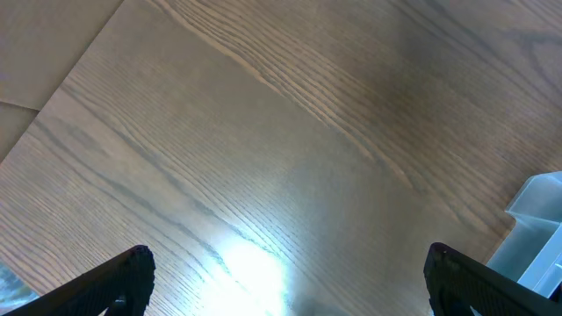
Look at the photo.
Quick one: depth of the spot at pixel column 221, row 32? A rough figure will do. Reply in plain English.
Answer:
Estimated at 422 millimeters.
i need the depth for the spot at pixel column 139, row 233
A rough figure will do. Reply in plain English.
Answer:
408 millimeters or so.
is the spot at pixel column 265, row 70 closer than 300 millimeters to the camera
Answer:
no
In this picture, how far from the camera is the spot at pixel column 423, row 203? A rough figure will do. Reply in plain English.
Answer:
378 millimeters.
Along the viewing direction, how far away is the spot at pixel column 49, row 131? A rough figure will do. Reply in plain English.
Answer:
Somewhere near 433 millimeters.
